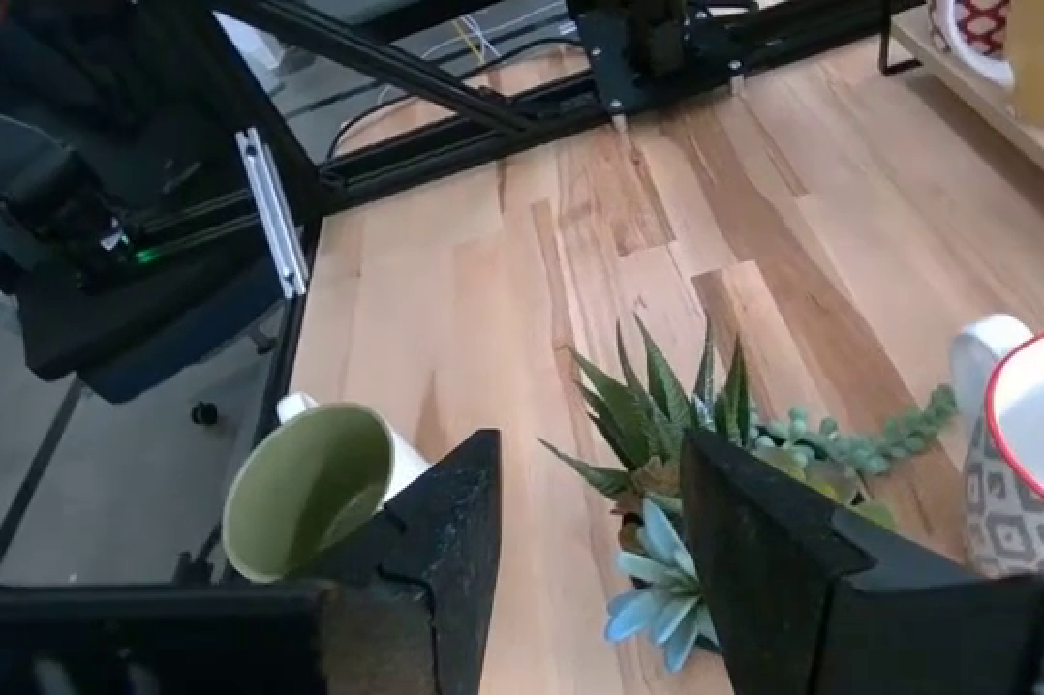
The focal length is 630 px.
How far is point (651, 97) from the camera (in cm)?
55.4
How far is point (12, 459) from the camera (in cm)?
190.6
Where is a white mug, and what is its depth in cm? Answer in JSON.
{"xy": [336, 463], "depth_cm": 35.3}
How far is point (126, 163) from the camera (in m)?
1.258
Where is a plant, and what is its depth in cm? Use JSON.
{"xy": [663, 608], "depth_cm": 22.4}
